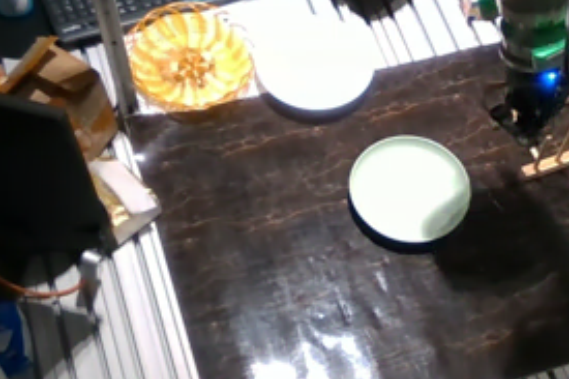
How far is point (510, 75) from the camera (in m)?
1.221
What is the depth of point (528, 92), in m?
1.217
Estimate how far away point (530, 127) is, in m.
1.296
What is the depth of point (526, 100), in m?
1.251
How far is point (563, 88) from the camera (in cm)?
128.3
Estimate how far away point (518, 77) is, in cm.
120.7
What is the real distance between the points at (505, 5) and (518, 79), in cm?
12.5
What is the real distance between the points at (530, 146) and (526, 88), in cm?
13.4
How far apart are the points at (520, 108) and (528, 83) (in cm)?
5.7
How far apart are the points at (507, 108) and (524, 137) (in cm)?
7.5
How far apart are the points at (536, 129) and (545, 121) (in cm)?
2.3
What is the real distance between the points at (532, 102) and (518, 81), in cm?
4.8
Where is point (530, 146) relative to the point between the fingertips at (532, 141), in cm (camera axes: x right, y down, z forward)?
-0.5, 0.8, -1.6
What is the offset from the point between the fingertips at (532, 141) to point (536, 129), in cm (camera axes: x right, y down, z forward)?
0.2, -1.5, -2.2
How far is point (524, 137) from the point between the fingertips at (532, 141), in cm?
3.4
